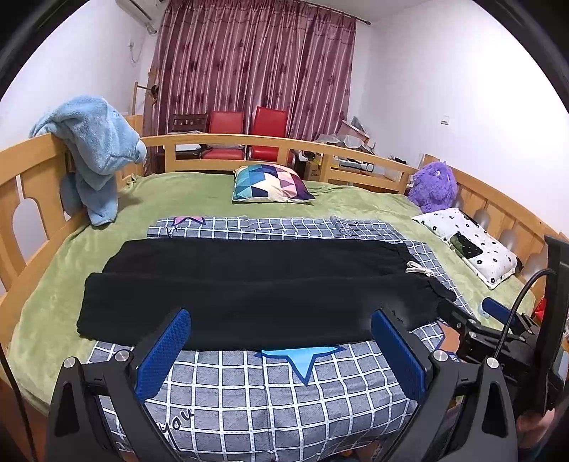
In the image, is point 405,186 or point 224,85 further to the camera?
point 224,85

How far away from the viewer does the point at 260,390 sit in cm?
29.4

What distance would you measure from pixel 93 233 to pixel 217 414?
719 mm

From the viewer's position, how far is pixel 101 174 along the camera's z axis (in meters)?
0.538

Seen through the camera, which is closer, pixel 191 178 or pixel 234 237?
pixel 234 237

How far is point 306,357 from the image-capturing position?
14.22 inches

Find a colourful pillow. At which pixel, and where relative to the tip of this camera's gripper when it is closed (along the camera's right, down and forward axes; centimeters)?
(270, 182), offset (-4.5, -32.5, 83.5)

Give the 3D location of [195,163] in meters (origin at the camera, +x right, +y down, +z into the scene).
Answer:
(-0.491, -0.478, 1.125)

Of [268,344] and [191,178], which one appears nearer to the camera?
[268,344]

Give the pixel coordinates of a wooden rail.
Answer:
[36, 177]

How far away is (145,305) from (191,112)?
2.388 meters

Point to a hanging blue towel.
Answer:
(96,152)

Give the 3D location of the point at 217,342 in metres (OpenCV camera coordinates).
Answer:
(-0.112, 0.169, 0.352)

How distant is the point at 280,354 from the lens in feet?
1.177

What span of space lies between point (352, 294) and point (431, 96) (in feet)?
6.484

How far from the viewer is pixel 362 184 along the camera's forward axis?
142.0cm

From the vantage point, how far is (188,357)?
1.053ft

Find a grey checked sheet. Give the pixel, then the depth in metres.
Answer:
(270, 395), 0.289 metres

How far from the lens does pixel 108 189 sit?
63.7cm

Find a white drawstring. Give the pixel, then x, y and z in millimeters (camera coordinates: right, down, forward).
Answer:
(420, 268), at (447, 70, 599)

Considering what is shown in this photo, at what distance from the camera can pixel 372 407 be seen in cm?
27.4

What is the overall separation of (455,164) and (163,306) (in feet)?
6.068
